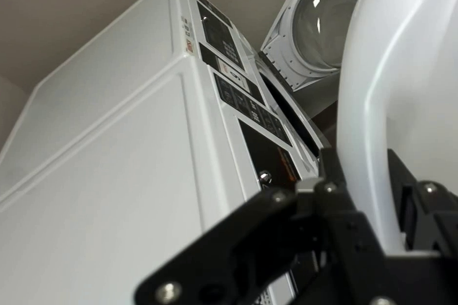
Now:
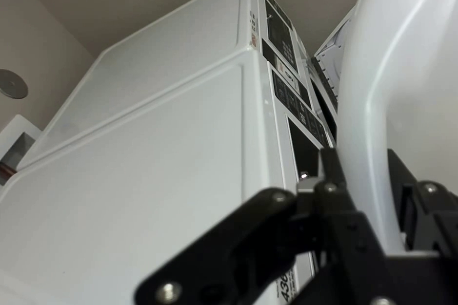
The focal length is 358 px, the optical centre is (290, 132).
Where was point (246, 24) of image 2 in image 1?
[178, 30]
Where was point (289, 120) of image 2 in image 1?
[240, 121]
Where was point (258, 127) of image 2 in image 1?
[206, 135]
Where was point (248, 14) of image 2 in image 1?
[179, 20]
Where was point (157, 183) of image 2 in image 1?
[112, 215]
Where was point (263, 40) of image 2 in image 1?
[201, 44]
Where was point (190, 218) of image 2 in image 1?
[150, 244]
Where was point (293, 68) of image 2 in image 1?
[238, 67]
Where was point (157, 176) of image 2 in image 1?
[110, 207]
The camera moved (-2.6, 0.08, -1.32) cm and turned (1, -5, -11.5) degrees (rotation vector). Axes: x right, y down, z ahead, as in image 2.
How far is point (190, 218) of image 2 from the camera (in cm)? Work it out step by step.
In image 1: (150, 244)
Lens distortion: small
Without the rotation = (150, 244) rotated by (-1, 5, 11.5) degrees = (165, 221)
Parallax in x = 165 - 190 = -25 px
Pixels from centre = 165 - 290 = -125 px
Depth = (focal length × move right - pixels from centre × move ahead) / parallax = (358 × (-2.6) - (-125) × (-1.32)) / (-25) = (-930.8 - 165) / (-25) = -1095.8 / (-25) = 43.8 cm
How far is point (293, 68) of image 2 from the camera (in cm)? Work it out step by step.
In image 1: (238, 67)
Lens distortion: small
Without the rotation = (238, 67) rotated by (-1, 5, 11.5) degrees = (283, 68)
Parallax in x = 283 - 293 = -10 px
Pixels from centre = 283 - 290 = -7 px
Depth = (focal length × move right - pixels from centre × move ahead) / parallax = (358 × (-2.6) - (-7) × (-1.32)) / (-10) = (-930.8 - 9.24) / (-10) = -940.04 / (-10) = 94.0 cm
